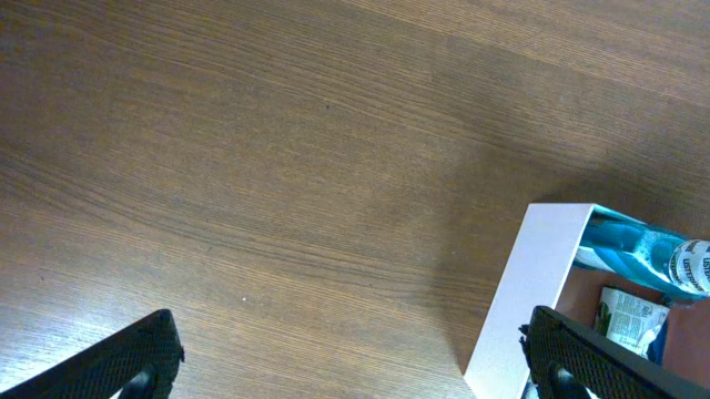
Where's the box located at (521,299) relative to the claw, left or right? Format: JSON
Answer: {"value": "right"}
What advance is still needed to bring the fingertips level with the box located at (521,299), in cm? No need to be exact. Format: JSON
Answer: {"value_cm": 17}
